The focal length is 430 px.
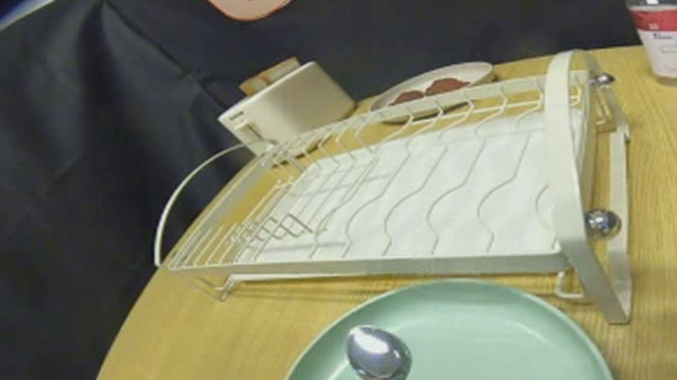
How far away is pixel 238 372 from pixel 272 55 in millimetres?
817

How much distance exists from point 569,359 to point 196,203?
1087 mm

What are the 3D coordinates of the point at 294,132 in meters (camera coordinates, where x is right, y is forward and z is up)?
(-0.073, 0.687, 0.107)

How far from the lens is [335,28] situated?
0.838 meters

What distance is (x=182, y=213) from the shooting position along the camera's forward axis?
1125 mm

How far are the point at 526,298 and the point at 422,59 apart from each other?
2.260 feet

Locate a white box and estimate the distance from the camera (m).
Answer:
(285, 102), 0.669 m

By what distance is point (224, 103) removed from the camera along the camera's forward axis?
1131 mm

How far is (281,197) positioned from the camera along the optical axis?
24.35 inches

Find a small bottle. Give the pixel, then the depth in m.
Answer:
(663, 28), 0.318 m

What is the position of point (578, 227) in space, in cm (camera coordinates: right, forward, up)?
(9.2, 14.7, -1.4)

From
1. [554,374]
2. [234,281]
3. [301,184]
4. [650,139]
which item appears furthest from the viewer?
[301,184]

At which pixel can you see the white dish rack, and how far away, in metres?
(429,190), 0.426 metres

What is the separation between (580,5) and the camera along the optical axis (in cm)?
56.0

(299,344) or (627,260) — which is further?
(299,344)

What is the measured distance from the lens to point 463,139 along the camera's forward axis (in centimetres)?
45.8

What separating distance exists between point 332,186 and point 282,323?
0.230 metres

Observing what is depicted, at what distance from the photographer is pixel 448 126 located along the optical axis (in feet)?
1.644

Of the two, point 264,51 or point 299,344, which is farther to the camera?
point 264,51

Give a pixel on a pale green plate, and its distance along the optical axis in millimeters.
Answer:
(522,372), 198 millimeters

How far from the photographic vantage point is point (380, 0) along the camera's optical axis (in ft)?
2.449
